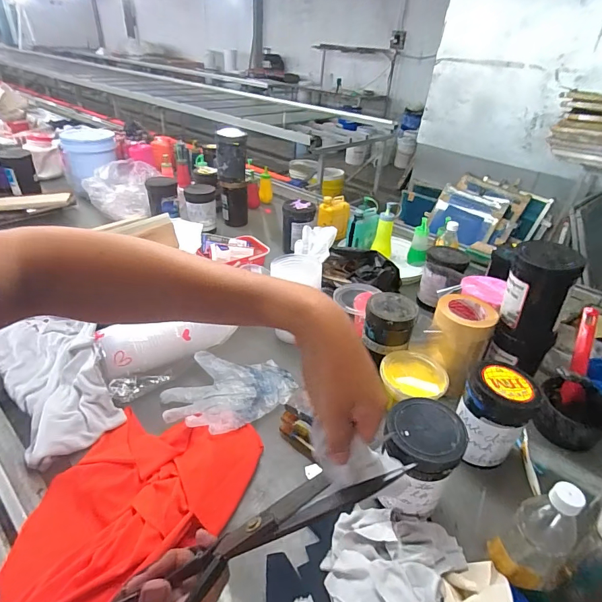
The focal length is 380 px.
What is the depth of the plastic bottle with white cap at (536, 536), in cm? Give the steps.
Edges: (582, 491), (506, 578)
True span ≈ 14.1 cm
Span in the image = √((582 − 506)² + (578 − 491)²) = 116 px
Depth = focal length × true span / span in the image = 380 × 14.1 / 116 = 46.2 cm
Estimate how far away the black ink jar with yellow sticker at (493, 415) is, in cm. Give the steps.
Edges: (517, 369), (466, 463)
True span ≈ 18.8 cm
Span in the image = √((517 − 466)² + (463 − 369)²) = 107 px
Depth = focal length × true span / span in the image = 380 × 18.8 / 107 = 66.8 cm
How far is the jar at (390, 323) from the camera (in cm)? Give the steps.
Edges: (390, 292), (390, 347)
True span ≈ 11.9 cm
Span in the image = 347 − 292 = 55 px
Depth = focal length × true span / span in the image = 380 × 11.9 / 55 = 82.2 cm
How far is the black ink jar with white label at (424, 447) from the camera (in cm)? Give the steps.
Edges: (422, 398), (422, 517)
True span ≈ 17.9 cm
Span in the image = 517 − 398 = 119 px
Depth = focal length × true span / span in the image = 380 × 17.9 / 119 = 57.2 cm
